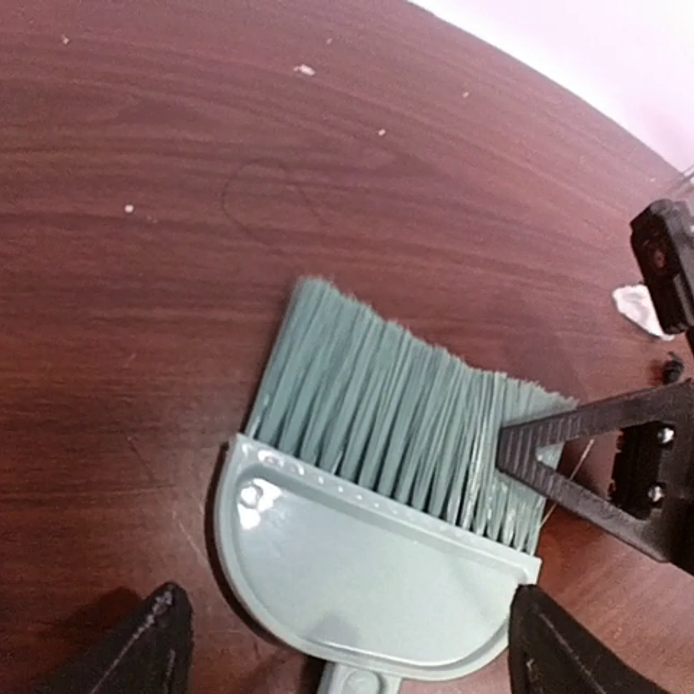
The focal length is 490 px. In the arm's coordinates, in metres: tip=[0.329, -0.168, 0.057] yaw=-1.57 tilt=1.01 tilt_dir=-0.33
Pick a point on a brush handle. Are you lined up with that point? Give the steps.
Brush handle: at (340, 678)
Going straight down, the gripper lands at: (285, 610)
Offset right in the picture: about 0.018 m
Offset up in the picture: about -0.021 m
Picture right, in the arm's axes = (cos(yaw), sin(yaw)) = (cos(-1.57), sin(-1.57)) = (0.001, -1.000)
Picture up, in the arm's axes = (-sin(yaw), cos(yaw)) = (1.000, 0.001)
Move = offset right * picture right + offset up * picture up = 0.018 * (0.001, -1.000) + (-0.021) * (1.000, 0.001) = (-0.021, -0.018) m
Target = tip + move = (0.329, -0.168) + (-0.021, -0.018) = (0.308, -0.186) m
Distance to move = sqrt((-0.021)^2 + (-0.018)^2) = 0.028 m
Lined up (within 0.02 m)? 0.028 >= 0.02, so no
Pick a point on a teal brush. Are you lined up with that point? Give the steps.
Teal brush: at (366, 404)
Going straight down, the gripper lands at: (285, 610)
Offset right in the picture: about 0.023 m
Offset up in the picture: about 0.067 m
Picture right, in the arm's axes = (cos(yaw), sin(yaw)) = (cos(-1.57), sin(-1.57)) = (0.001, -1.000)
Picture up, in the arm's axes = (-sin(yaw), cos(yaw)) = (1.000, 0.001)
Move = offset right * picture right + offset up * picture up = 0.023 * (0.001, -1.000) + 0.067 * (1.000, 0.001) = (0.067, -0.023) m
Target = tip + move = (0.329, -0.168) + (0.067, -0.023) = (0.396, -0.191) m
Distance to move = sqrt(0.067^2 + (-0.023)^2) = 0.071 m
Lined up (within 0.02 m)? 0.071 >= 0.02, so no
